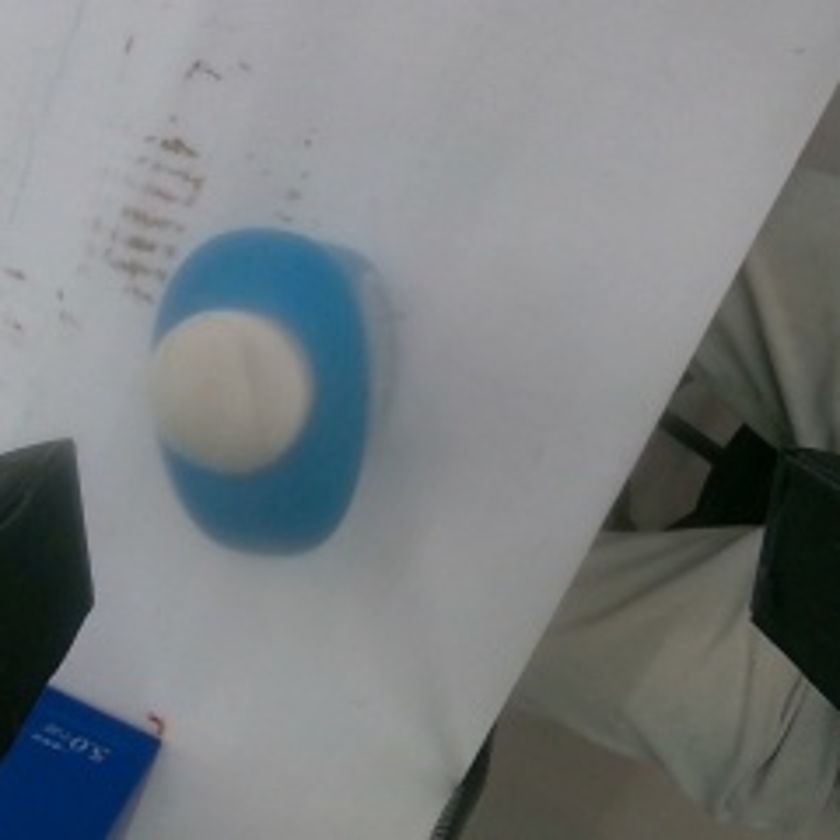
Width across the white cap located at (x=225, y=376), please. 3.2 centimeters wide.
